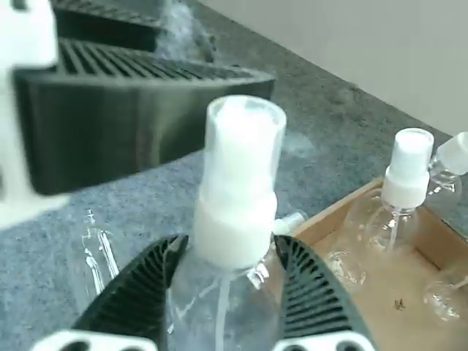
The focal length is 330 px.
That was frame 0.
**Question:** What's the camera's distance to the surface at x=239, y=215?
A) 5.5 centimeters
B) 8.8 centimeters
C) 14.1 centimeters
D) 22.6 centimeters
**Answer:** B

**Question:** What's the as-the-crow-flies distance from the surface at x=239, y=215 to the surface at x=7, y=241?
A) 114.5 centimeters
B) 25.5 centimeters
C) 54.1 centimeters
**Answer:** B

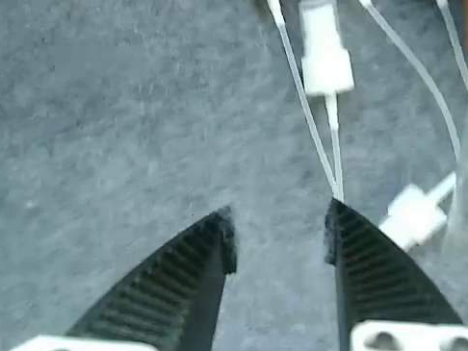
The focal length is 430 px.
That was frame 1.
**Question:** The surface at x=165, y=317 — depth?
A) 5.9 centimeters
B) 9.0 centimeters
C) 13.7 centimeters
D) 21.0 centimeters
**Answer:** B

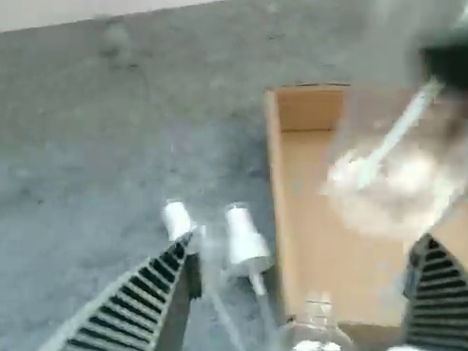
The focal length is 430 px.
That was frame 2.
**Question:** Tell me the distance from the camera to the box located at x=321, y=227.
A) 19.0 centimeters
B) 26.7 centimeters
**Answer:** B

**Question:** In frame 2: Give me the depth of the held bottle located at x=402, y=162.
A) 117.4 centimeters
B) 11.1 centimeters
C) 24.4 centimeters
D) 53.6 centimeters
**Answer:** B

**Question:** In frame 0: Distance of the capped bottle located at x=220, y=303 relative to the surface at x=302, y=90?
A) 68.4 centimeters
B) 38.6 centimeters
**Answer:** B

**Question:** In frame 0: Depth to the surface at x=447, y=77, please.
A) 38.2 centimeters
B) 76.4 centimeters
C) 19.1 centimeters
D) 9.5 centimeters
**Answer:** A

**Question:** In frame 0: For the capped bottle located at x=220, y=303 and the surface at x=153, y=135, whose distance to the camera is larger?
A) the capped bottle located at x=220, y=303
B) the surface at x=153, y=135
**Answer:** A

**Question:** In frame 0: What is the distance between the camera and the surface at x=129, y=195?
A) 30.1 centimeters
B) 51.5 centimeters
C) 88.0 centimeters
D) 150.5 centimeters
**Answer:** A

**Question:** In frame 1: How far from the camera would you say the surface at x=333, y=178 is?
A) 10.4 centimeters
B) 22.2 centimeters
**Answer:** B

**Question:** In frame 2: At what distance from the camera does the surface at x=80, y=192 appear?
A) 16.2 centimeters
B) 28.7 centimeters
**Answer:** B

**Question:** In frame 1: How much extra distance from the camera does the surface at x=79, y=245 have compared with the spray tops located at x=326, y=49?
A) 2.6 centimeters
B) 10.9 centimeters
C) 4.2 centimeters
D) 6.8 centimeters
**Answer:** D

